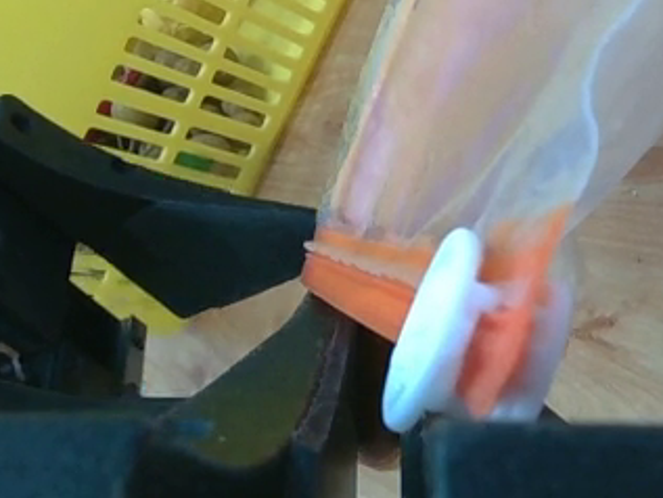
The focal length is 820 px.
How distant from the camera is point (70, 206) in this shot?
26.1cm

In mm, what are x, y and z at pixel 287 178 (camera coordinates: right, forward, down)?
(-24, 462, -40)

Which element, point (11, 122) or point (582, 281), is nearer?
point (11, 122)

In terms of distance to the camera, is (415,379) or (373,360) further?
(373,360)

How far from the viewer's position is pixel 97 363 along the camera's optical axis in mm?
265

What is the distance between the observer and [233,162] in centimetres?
45.5

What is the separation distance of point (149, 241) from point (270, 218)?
0.131 feet

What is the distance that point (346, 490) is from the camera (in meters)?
0.086

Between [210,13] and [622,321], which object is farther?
[210,13]

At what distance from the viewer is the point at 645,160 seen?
0.934 feet

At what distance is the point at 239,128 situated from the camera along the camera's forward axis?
0.446 m

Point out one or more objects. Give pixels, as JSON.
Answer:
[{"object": "red zipper", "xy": [390, 281]}]

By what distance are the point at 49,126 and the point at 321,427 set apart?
0.685 feet

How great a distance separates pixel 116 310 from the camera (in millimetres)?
461

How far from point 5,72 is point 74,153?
0.133 m

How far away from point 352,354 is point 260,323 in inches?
13.74

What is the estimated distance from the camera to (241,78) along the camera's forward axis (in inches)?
17.10

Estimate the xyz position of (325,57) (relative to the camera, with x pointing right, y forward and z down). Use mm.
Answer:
(-3, 459, -109)
